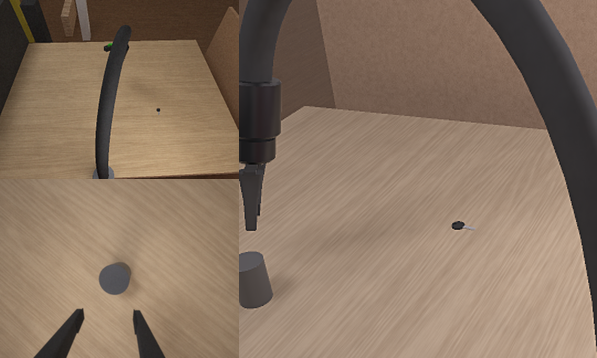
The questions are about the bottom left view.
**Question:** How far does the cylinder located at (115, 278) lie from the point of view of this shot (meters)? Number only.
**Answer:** 0.149

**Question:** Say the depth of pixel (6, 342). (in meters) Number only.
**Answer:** 0.292

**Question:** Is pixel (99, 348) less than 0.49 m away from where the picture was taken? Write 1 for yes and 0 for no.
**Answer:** 1

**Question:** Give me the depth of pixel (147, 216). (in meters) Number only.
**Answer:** 0.190

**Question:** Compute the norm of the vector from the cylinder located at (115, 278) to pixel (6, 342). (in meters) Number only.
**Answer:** 0.409

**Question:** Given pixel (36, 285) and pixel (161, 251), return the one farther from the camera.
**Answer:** pixel (36, 285)

